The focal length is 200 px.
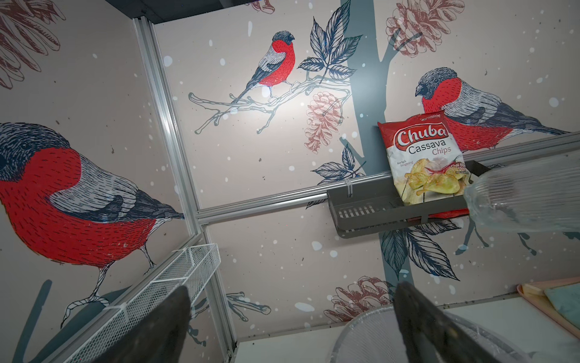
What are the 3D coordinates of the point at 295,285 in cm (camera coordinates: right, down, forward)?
(2.4, 33.8, 68.1)

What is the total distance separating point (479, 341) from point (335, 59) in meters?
0.630

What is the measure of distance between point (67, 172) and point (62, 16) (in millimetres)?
268

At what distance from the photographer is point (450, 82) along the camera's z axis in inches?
23.03

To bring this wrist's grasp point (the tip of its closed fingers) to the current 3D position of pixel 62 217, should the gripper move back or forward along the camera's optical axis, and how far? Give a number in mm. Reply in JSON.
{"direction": "forward", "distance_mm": 218}

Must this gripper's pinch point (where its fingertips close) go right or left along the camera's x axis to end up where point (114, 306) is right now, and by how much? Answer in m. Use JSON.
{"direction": "left", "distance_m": 0.286}

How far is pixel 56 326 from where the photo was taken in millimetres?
282

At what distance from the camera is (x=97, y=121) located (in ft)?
1.294

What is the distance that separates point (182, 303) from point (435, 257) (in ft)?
2.598

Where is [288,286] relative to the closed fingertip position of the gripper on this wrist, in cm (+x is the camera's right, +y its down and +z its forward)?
(-0.1, 29.0, 58.6)

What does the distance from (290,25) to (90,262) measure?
0.677m

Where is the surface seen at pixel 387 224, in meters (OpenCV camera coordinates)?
(0.231, 0.102, 0.477)

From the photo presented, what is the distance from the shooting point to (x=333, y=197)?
0.585m

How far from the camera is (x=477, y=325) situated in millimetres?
292

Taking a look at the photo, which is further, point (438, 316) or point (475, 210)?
point (475, 210)

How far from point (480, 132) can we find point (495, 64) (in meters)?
0.177

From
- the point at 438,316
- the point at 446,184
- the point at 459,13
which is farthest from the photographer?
the point at 459,13

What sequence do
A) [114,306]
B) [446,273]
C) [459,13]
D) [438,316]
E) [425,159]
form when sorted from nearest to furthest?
1. [438,316]
2. [114,306]
3. [425,159]
4. [459,13]
5. [446,273]

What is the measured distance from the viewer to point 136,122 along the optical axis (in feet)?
1.613

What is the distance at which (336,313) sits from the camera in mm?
686

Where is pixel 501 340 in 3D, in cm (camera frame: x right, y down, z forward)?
(27.4, 19.7, 26.3)

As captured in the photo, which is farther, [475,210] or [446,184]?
[446,184]

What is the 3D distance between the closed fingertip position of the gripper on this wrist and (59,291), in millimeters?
399

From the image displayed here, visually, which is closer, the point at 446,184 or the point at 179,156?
the point at 446,184

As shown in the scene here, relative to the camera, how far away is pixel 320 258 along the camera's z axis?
66.8cm

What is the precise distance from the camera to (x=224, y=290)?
686 millimetres

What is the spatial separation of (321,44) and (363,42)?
4.66 inches
